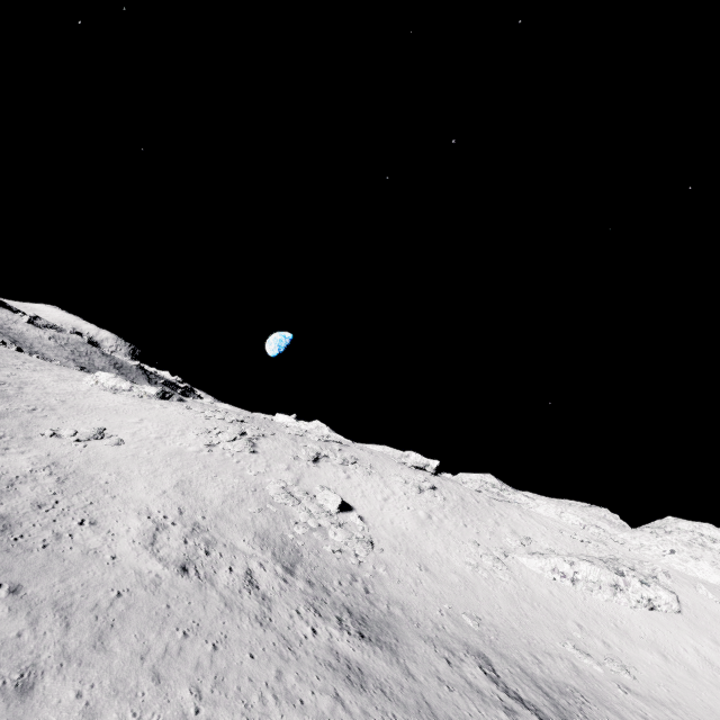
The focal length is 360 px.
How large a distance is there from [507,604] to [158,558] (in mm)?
23446

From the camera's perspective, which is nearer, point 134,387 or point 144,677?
point 144,677

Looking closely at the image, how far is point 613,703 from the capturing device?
1891 centimetres

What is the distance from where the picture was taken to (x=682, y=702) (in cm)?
2058

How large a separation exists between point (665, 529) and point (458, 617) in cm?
3773

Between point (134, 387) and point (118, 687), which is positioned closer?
point (118, 687)

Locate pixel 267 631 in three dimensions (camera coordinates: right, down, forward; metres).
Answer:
(-3.82, 11.18, 14.81)

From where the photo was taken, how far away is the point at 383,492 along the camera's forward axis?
37.5 metres

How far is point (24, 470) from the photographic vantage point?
22.0 m

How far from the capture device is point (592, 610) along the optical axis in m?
27.7

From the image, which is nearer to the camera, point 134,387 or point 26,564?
point 26,564

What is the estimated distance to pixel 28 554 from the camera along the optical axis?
46.9ft

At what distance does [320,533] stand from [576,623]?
63.8 ft

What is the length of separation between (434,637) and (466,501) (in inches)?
934

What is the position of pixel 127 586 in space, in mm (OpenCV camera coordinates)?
(-9342, 9116, 14477)

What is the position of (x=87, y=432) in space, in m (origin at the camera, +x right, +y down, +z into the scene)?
(-23.42, 6.23, 30.91)

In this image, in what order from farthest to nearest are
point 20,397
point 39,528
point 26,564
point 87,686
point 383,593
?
point 20,397
point 383,593
point 39,528
point 26,564
point 87,686

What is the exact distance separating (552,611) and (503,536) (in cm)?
932

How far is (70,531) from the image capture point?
17.0 metres

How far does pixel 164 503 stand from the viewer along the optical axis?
23891 millimetres

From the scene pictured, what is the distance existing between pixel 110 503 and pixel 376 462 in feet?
95.4

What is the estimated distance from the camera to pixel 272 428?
48.6m

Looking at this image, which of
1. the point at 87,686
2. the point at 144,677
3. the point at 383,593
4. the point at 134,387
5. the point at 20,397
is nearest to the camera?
the point at 87,686
